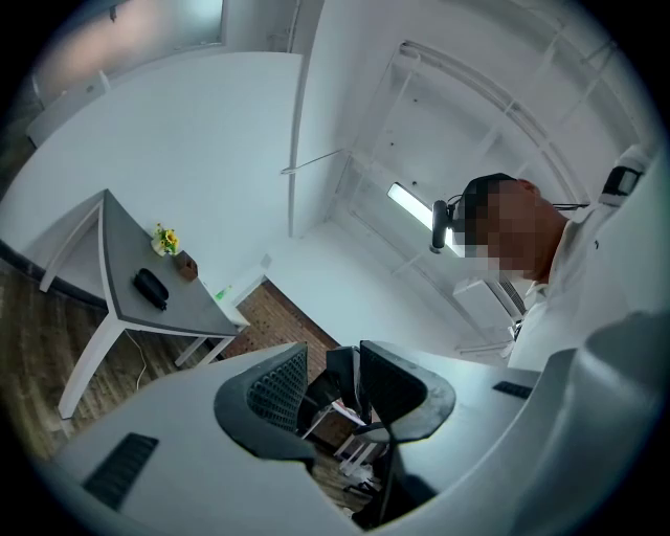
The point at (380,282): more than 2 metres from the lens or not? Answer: yep
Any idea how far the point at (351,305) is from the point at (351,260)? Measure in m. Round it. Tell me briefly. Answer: Roughly 0.8 metres in a straight line.
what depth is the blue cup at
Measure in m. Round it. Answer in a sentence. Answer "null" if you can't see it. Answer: null
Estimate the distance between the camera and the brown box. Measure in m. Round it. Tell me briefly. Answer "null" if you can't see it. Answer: 1.0 metres or so.
